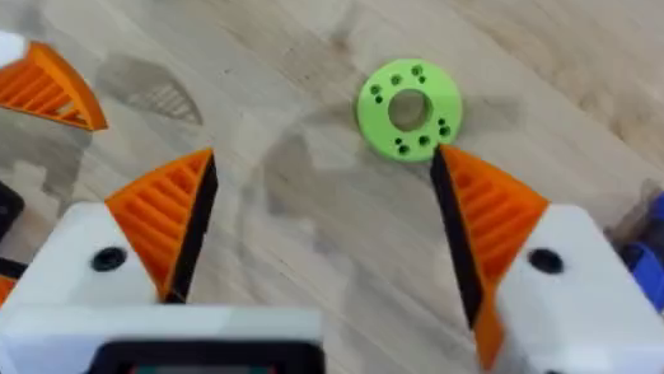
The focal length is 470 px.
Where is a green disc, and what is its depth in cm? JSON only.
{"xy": [408, 108], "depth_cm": 41.6}
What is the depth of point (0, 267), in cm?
27.2
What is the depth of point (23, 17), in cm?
42.9
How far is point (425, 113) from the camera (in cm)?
40.8
